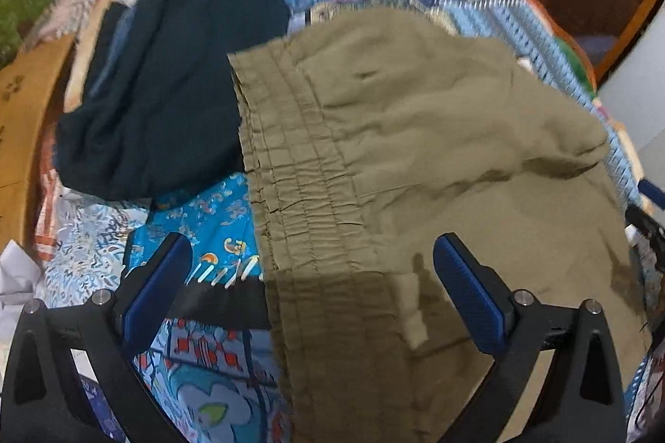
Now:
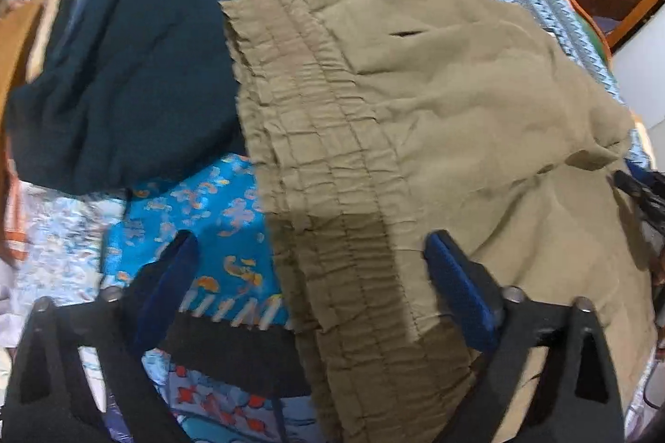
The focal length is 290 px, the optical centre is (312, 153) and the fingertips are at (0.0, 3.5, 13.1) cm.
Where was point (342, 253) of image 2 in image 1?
[301, 225]
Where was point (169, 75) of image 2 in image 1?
[190, 109]
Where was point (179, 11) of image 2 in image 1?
[198, 58]
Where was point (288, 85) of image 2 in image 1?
[273, 117]
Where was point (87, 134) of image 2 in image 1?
[122, 154]
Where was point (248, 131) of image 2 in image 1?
[244, 150]
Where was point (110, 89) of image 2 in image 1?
[142, 118]
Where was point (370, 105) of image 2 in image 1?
[329, 128]
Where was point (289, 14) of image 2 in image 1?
[278, 65]
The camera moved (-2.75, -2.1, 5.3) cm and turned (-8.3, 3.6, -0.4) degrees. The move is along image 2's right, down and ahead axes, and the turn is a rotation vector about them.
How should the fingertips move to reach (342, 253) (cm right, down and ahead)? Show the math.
Match in image 1: (301, 225)
Lens distortion: small
Without the rotation = (301, 225) rotated by (8.3, -3.6, 0.4) degrees = (283, 182)
Parallax in y = 182 - 253 = -71 px
Pixels from centre = 182 - 153 = 29 px
Depth = (focal length * move down - pixels from centre * move ahead) / parallax = (290 * (-2.1) - 29 * 5.3) / (-71) = (-609 - 153.7) / (-71) = -762.7 / (-71) = 10.7 cm
Right of the camera = (x - centre x) * depth / focal length = (342 - 312) * 10.7 / 290 = 1.1 cm
Down from the camera = (y - centre y) * depth / focal length = (253 - 153) * 10.7 / 290 = 3.7 cm
Offset = (right, down, depth) - fingertips = (1.1, 3.7, 10.7) - (0.0, 3.5, 13.1) = (1.1, 0.2, -2.4) cm
Between the fingers? yes
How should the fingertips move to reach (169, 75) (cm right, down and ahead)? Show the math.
Match in image 1: (190, 109)
Lens distortion: too large to triangulate
Depth ≈ 19.3 cm
Right of the camera ≈ -10.7 cm
Down from the camera ≈ -5.9 cm
Offset = (right, down, depth) - fingertips = (-10.7, -5.9, 19.3) - (0.0, 3.5, 13.1) = (-10.7, -9.4, 6.2) cm
Between the fingers? no
